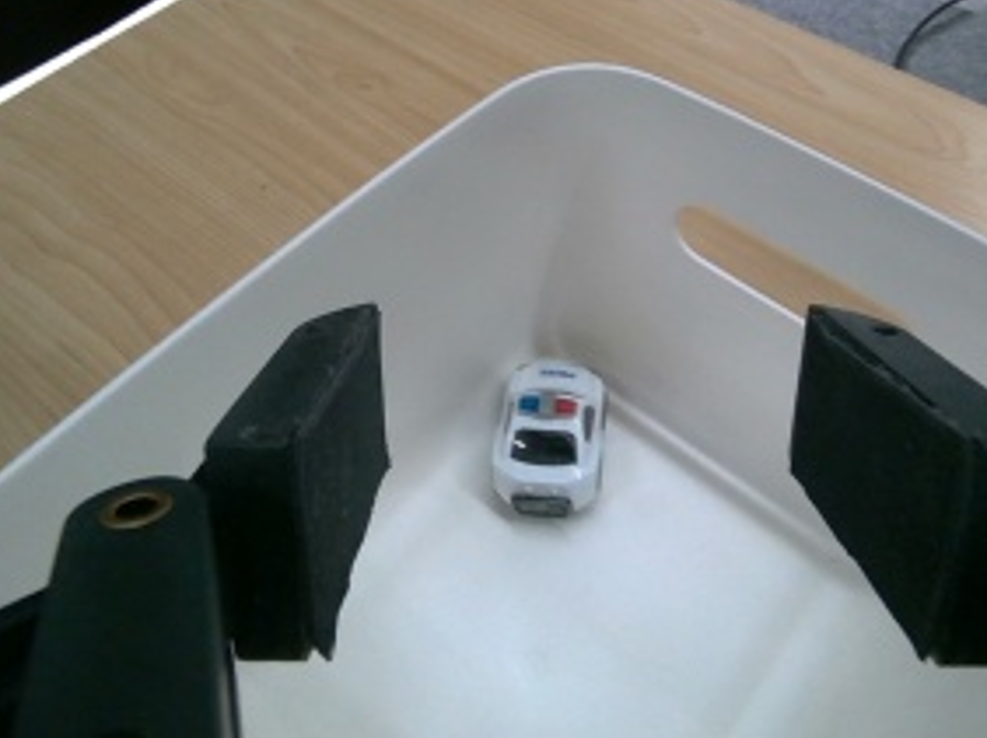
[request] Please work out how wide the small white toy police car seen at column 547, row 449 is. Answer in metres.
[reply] 0.038 metres
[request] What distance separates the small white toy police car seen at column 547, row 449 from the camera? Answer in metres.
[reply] 0.276 metres
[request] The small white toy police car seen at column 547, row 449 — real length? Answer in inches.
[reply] 2.3 inches
